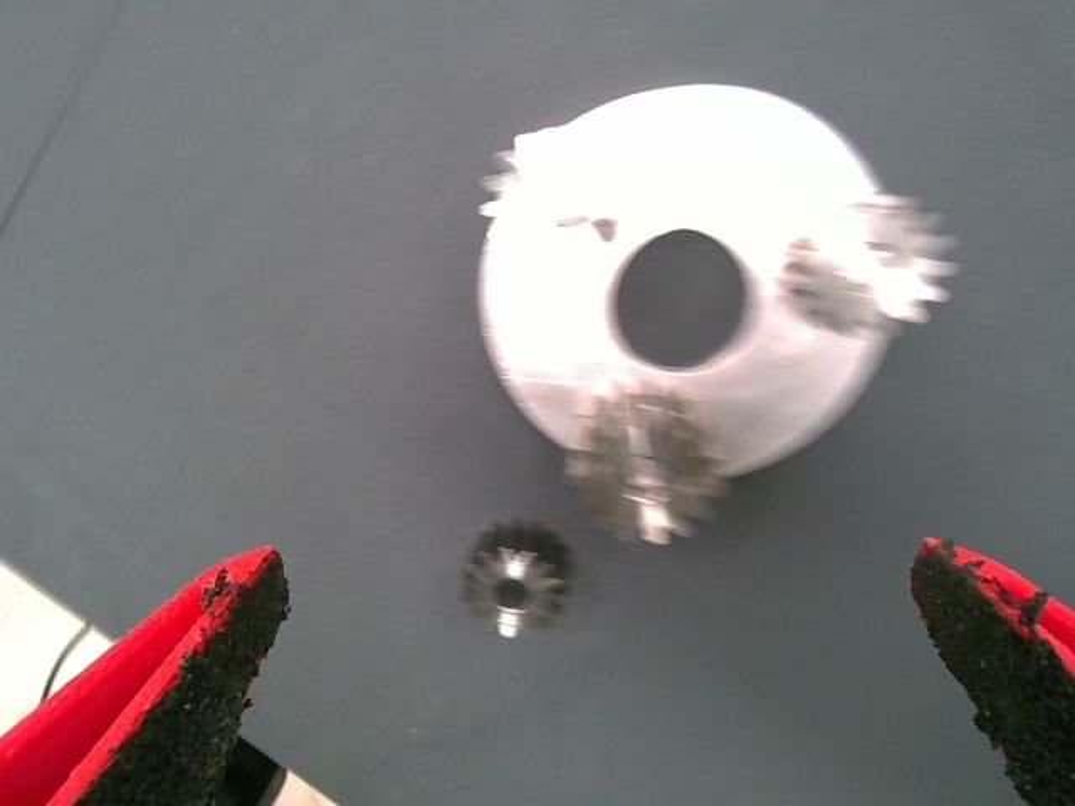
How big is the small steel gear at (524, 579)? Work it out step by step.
Real size ≈ 4.4 cm
Edges: (464, 579), (568, 579)
Size in pixels = 568 - 464 = 104 px
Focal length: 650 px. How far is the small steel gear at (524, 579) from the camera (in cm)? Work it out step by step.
Depth = focal length * real size / size in pixels = 650 * 4.4 / 104 = 27.5 cm
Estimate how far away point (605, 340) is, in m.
0.225
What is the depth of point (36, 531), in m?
0.292
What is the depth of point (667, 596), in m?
0.263
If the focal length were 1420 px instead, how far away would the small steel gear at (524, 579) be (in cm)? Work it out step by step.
Depth = focal length * real size / size in pixels = 1420 * 4.4 / 104 = 60.1 cm
